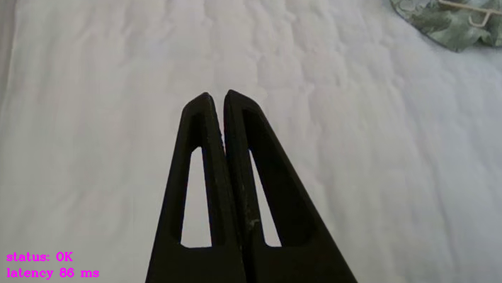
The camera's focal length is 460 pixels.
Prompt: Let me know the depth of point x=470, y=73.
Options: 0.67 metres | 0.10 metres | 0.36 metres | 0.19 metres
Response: 0.67 metres

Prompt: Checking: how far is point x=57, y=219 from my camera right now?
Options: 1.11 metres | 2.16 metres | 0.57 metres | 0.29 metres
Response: 0.57 metres

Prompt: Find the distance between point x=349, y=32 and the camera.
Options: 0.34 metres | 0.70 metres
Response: 0.70 metres

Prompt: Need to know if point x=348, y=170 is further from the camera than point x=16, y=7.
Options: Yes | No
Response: No

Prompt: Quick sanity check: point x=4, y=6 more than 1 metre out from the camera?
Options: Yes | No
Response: No

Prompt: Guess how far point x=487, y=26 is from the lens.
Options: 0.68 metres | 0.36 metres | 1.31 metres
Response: 0.68 metres

